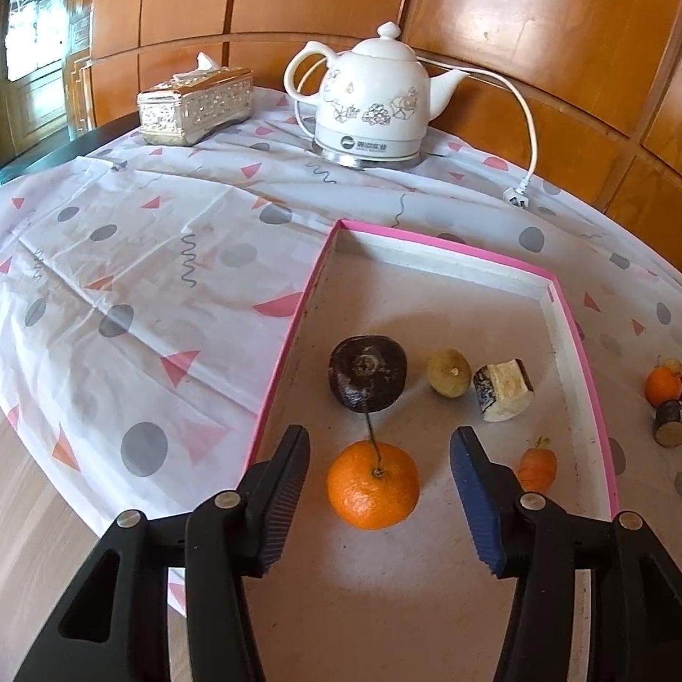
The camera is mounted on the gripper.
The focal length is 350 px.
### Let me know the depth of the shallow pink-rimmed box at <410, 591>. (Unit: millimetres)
Maybe 130 millimetres.

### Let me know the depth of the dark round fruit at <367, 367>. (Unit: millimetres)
Maybe 177 millimetres.

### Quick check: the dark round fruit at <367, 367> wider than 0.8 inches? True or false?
True.

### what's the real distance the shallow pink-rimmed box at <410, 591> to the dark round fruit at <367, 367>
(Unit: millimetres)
Looks like 115 millimetres.

